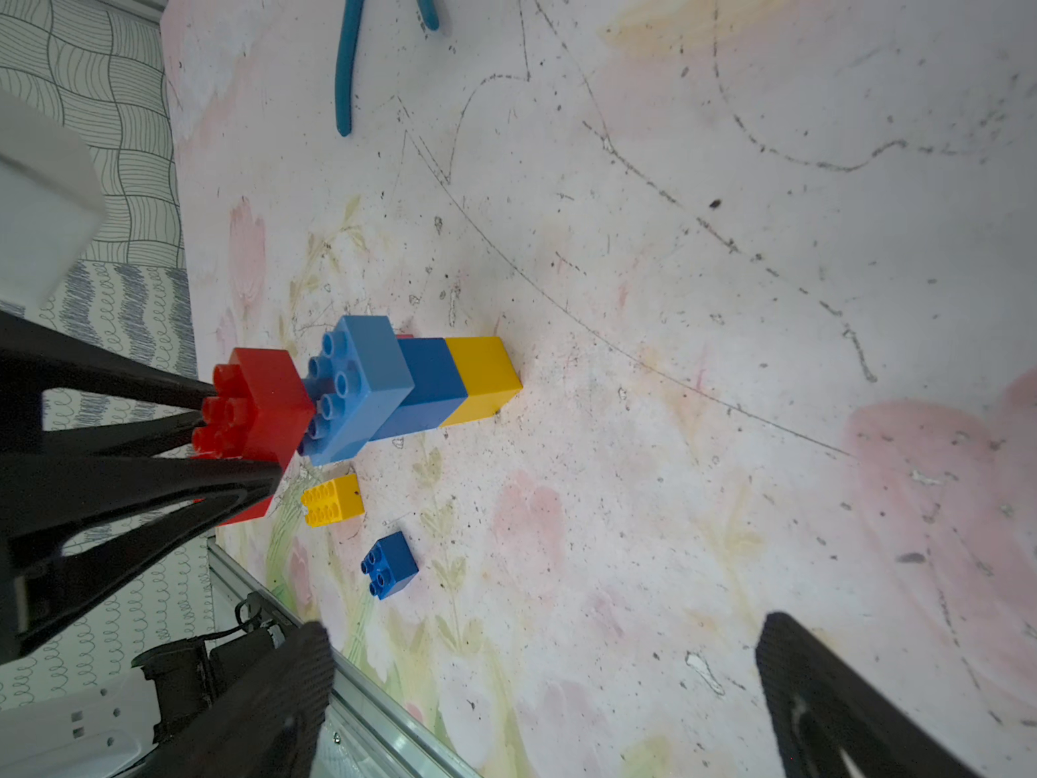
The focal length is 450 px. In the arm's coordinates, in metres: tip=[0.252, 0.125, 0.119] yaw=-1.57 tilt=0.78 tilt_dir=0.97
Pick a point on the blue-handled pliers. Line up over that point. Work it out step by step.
Blue-handled pliers: at (348, 26)
Spot straight below the gripper: (714, 512)
Error right in the picture ≈ -0.246 m
Error up in the picture ≈ 0.269 m
Picture right, in the arm's axes = (cos(yaw), sin(yaw)) = (cos(-1.57), sin(-1.57)) = (0.001, -1.000)
Picture up, in the arm's axes = (-sin(yaw), cos(yaw)) = (1.000, 0.001)
Move = error right × picture right + error up × picture up = -0.246 × (0.001, -1.000) + 0.269 × (1.000, 0.001) = (0.269, 0.246) m
New position = tip + move = (0.252, 0.125) + (0.269, 0.246) = (0.521, 0.371) m
Distance to move = √(0.269² + 0.246²) = 0.365 m
Lined up before moving (within 0.02 m)? 0.365 ≥ 0.02, so no
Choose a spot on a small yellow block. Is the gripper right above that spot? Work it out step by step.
Small yellow block: at (481, 358)
Spot straight below the gripper: (714, 512)
Error right in the picture ≈ -0.112 m
Error up in the picture ≈ 0.058 m
Picture right, in the arm's axes = (cos(yaw), sin(yaw)) = (cos(-1.57), sin(-1.57)) = (0.001, -1.000)
Picture up, in the arm's axes = (-sin(yaw), cos(yaw)) = (1.000, 0.001)
Move = error right × picture right + error up × picture up = -0.112 × (0.001, -1.000) + 0.058 × (1.000, 0.001) = (0.058, 0.112) m
New position = tip + move = (0.252, 0.125) + (0.058, 0.112) = (0.310, 0.237) m
Distance to move = √(0.058² + 0.112²) = 0.126 m
Lined up (within 0.02 m)? 0.126 ≥ 0.02, so no
